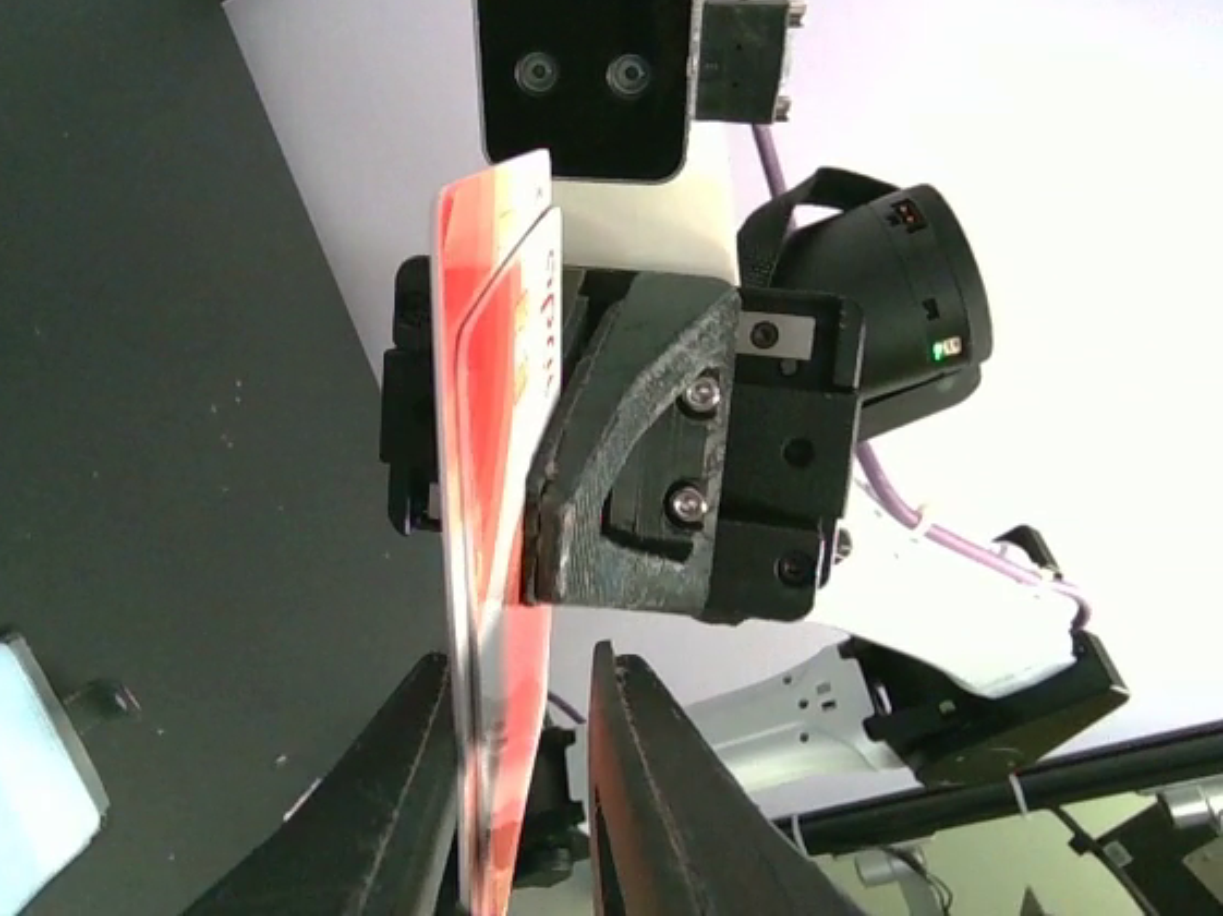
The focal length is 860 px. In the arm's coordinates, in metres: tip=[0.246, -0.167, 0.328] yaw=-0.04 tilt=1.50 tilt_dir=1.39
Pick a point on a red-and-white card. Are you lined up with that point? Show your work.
Red-and-white card: at (498, 256)
Going straight down, the gripper lands at: (515, 701)
Gap right in the image ≈ -0.040 m
Gap up in the image ≈ 0.022 m
Image right, in the arm's axes = (cos(yaw), sin(yaw)) = (cos(-0.04), sin(-0.04)) = (0.999, -0.040)
Image up, in the arm's axes = (-sin(yaw), cos(yaw)) = (0.040, 0.999)
Move = gap right × image right + gap up × image up = -0.040 × (0.999, -0.040) + 0.022 × (0.040, 0.999) = (-0.039, 0.024) m
Goal = tip + move = (0.246, -0.167) + (-0.039, 0.024) = (0.207, -0.143) m
Distance to move = √((-0.039)² + 0.024²) = 0.046 m
Lined up (within 0.02 m)? 0.046 ≥ 0.02, so no
